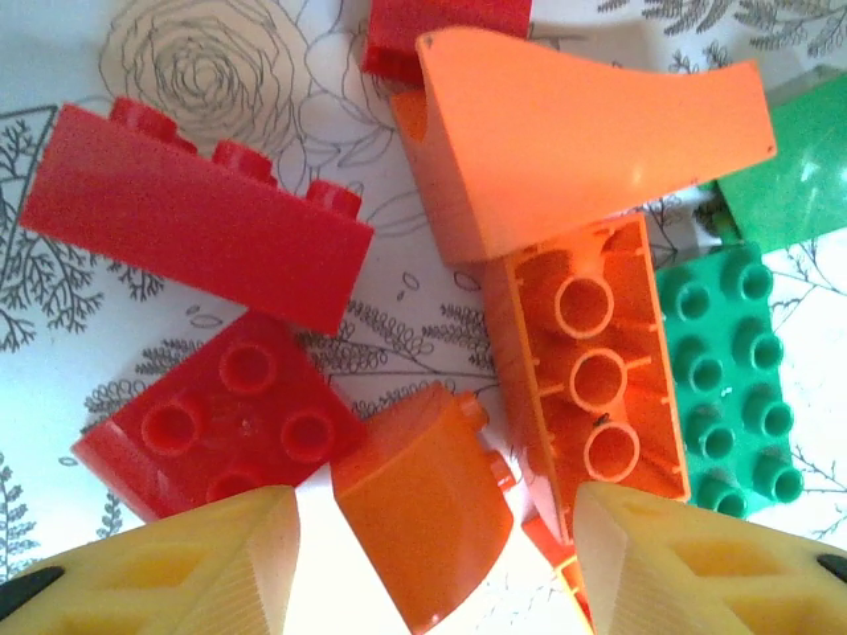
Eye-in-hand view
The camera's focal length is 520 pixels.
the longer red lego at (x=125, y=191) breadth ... 0.02 m
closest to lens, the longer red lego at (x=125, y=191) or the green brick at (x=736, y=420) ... the longer red lego
